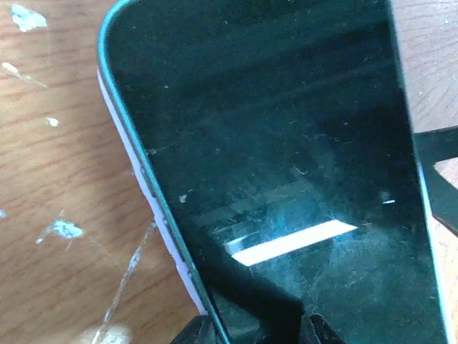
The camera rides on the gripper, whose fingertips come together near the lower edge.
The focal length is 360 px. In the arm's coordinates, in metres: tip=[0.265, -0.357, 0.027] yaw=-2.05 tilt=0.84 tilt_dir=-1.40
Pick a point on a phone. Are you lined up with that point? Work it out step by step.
Phone: at (254, 97)
Spot straight below the gripper: (257, 336)
Error right in the picture ~ -0.006 m
Error up in the picture ~ 0.061 m
Picture right, in the arm's axes = (cos(yaw), sin(yaw)) = (cos(-2.05), sin(-2.05)) = (-0.461, -0.887)
Picture up, in the arm's axes = (-sin(yaw), cos(yaw)) = (0.887, -0.461)
Move = error right * picture right + error up * picture up = -0.006 * (-0.461, -0.887) + 0.061 * (0.887, -0.461) = (0.057, -0.023) m
Target = tip + move = (0.265, -0.357) + (0.057, -0.023) = (0.322, -0.380) m
Length of the move = sqrt(0.057**2 + (-0.023)**2) = 0.061 m
Lined up (within 0.02 m)? 0.061 >= 0.02, so no
